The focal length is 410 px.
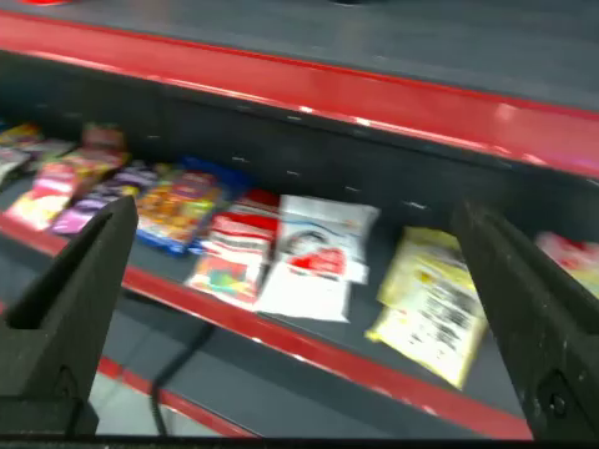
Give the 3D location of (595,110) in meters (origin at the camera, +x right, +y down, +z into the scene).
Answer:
(0.194, -0.075, 0.290)

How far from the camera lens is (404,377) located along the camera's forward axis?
0.60 m

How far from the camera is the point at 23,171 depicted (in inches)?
34.84

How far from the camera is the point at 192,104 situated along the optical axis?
31.74 inches

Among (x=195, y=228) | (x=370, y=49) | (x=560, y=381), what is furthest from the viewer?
(x=195, y=228)

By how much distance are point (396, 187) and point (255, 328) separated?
0.36 metres

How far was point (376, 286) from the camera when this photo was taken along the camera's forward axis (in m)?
0.70

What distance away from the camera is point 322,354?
0.64 metres

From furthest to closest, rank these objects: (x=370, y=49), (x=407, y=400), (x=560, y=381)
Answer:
(x=407, y=400)
(x=370, y=49)
(x=560, y=381)

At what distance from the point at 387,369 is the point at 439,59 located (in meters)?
0.43

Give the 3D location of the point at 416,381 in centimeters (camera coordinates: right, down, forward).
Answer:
(16.5, 22.3, 60.0)

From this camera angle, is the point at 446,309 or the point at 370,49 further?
the point at 446,309

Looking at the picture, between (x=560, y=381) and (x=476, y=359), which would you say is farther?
(x=476, y=359)

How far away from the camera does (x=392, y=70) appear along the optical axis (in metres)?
0.32

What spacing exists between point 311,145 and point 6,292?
1.00m

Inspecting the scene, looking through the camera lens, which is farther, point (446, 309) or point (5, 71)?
point (5, 71)

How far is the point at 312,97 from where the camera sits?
34.4cm

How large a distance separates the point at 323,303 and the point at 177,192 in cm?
36.8

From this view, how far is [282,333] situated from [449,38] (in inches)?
18.04

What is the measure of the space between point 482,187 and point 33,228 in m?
0.83

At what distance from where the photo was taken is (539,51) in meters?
0.37

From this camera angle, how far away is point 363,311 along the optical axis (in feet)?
2.18

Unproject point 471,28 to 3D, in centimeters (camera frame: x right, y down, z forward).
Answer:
(16.7, -19.2, 41.8)
